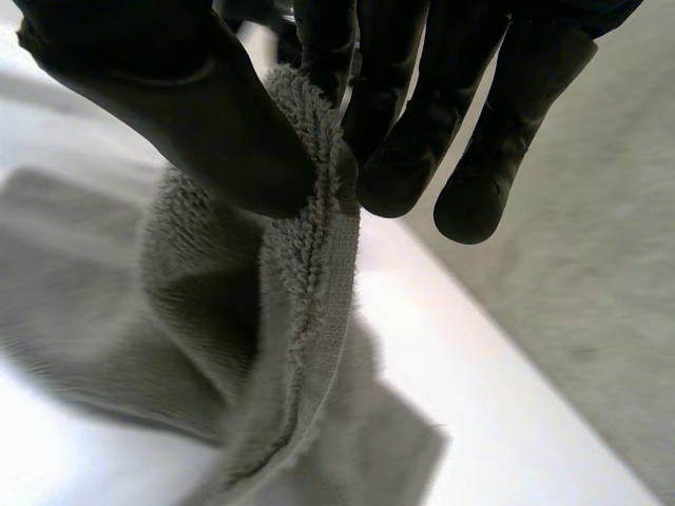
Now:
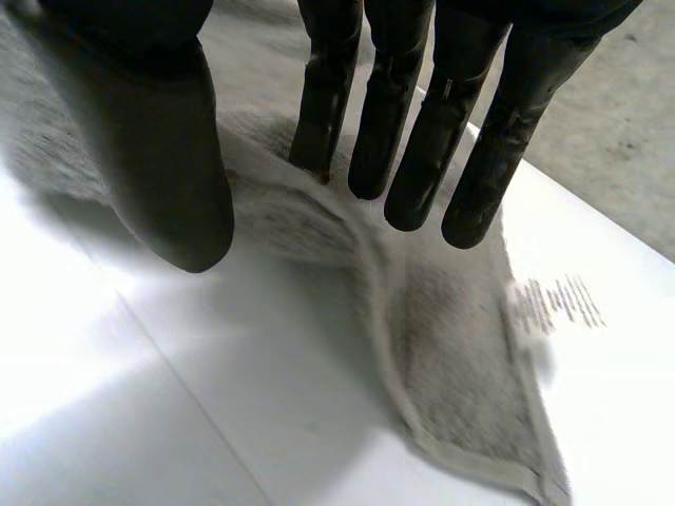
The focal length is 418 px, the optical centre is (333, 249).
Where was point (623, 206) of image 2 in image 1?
[582, 397]
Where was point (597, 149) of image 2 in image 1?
[565, 345]
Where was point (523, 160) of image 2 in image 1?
[507, 339]
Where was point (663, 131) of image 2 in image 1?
[614, 346]
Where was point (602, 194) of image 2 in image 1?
[566, 383]
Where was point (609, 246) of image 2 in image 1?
[557, 431]
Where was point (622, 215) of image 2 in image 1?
[580, 404]
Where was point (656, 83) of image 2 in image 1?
[609, 309]
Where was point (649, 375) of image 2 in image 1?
out of view
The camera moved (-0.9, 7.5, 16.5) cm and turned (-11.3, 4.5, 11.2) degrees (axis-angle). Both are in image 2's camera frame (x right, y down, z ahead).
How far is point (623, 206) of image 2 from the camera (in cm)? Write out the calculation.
Match in image 1: (582, 397)
Lens distortion: small
Without the rotation = (582, 397) rotated by (11.3, -4.5, -11.2) degrees = (546, 262)
Disparity in x = 546 - 623 = -77 px
Pixels from centre = 546 - 333 = 213 px
Depth = (focal length * move right - pixels from centre * move ahead) / disparity = (418 * (-0.9) - 213 * 16.5) / (-77) = (-376.2 - 3514.5) / (-77) = -3890.7 / (-77) = 50.5 cm
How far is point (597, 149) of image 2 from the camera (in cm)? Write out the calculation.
Match in image 1: (565, 345)
Lens distortion: small
Without the rotation = (565, 345) rotated by (11.3, -4.5, -11.2) degrees = (526, 218)
Disparity in x = 526 - 597 = -71 px
Pixels from centre = 526 - 333 = 193 px
Depth = (focal length * move right - pixels from centre * move ahead) / disparity = (418 * (-0.9) - 193 * 16.5) / (-71) = (-376.2 - 3184.5) / (-71) = -3560.7 / (-71) = 50.2 cm
